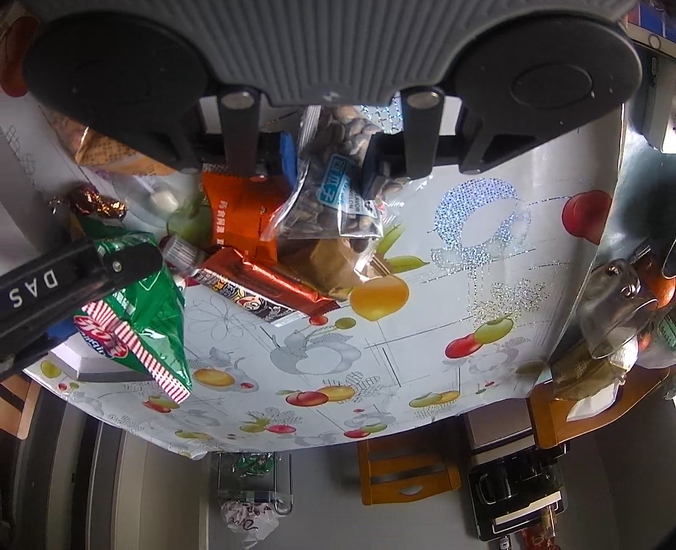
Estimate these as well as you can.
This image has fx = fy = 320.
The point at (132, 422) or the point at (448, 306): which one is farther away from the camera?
The point at (132, 422).
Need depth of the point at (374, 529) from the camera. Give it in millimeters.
Approximately 1021 mm.
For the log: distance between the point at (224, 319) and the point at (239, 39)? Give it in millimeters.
Approximately 275 mm.
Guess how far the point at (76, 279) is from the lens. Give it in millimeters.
Approximately 88 mm.
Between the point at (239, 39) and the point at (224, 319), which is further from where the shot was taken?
The point at (224, 319).
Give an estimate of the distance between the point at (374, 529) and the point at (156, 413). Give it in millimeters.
Approximately 1166 mm.
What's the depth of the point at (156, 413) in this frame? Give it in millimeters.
Approximately 477 mm.
